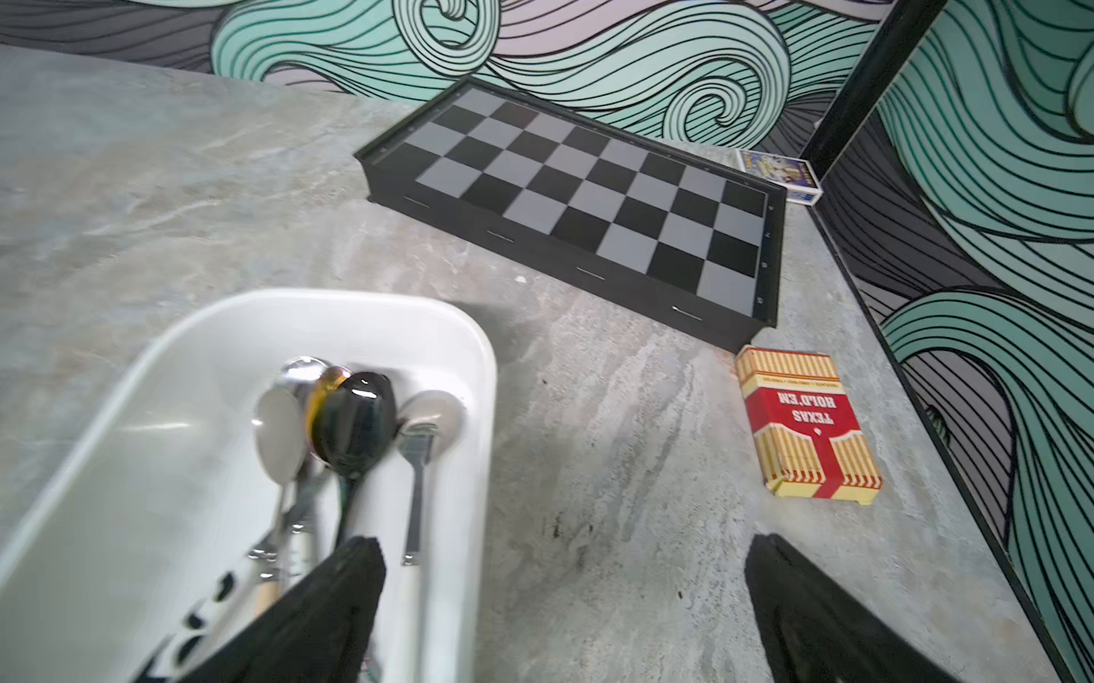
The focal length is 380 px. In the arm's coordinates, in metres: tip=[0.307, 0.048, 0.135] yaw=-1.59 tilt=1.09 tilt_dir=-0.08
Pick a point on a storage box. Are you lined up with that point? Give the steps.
Storage box: pixel (811, 442)
Going straight down, the gripper lands at: (525, 595)
Gap right in the picture ≈ 0.178 m
Gap up in the picture ≈ 0.080 m
Picture right, in the arm's axes = (cos(yaw), sin(yaw)) = (cos(-1.59), sin(-1.59)) = (-0.019, -1.000)
Picture up, in the arm's axes = (-sin(yaw), cos(yaw)) = (1.000, -0.019)
Move = gap right × picture right + gap up × picture up = 0.178 × (-0.019, -1.000) + 0.080 × (1.000, -0.019) = (0.077, -0.180) m
New position = tip + move = (0.307, 0.048) + (0.077, -0.180) = (0.384, -0.132) m
Length of the move = √(0.077² + (-0.180)²) = 0.196 m
Lined up (within 0.02 m)? 0.196 ≥ 0.02, so no
